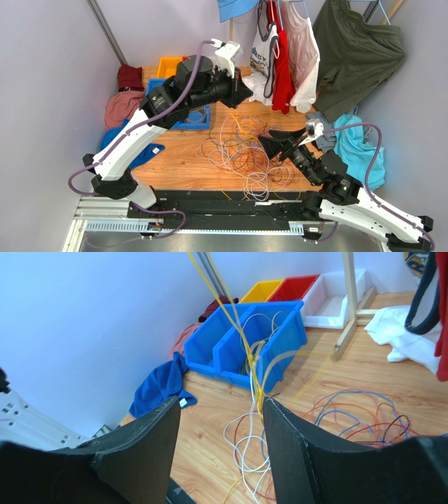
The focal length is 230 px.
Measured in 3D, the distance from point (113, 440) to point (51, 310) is 75.6 cm.
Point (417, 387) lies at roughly 40.8 cm from the camera.
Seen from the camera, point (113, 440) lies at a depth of 7.7 cm.
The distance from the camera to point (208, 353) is 77.1 cm.
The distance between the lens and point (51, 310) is 64.4 cm.
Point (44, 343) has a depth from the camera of 64.9 cm.
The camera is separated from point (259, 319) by 67.7 cm.
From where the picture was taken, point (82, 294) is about 68.4 cm away.
